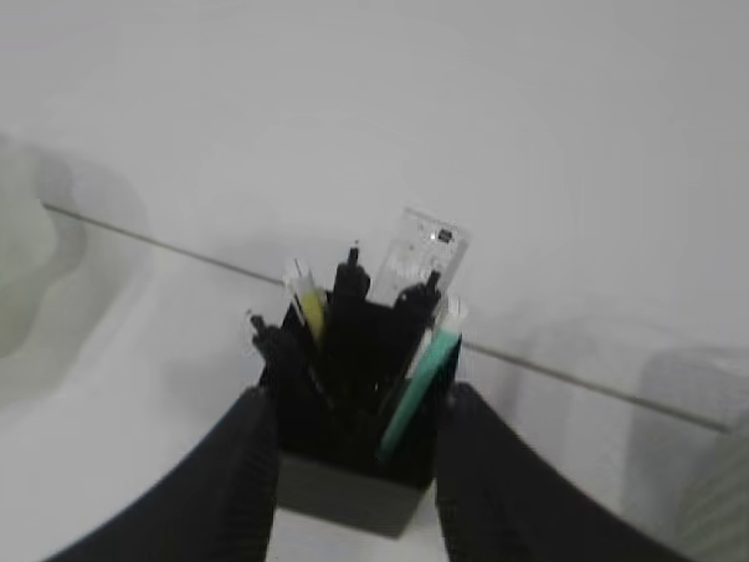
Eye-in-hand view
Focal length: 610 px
fingers to the ruler at pixel (424, 254) forward along the gripper's pointing direction ... 13 centimetres.
fingertip-to-green-tipped pen at pixel (413, 387) lateral offset ... 3 centimetres to the right.
the ruler at pixel (424, 254) side relative to gripper (left/right) ... Right.
end effector to the green-tipped pen at pixel (413, 387) axial ... 12 centimetres.
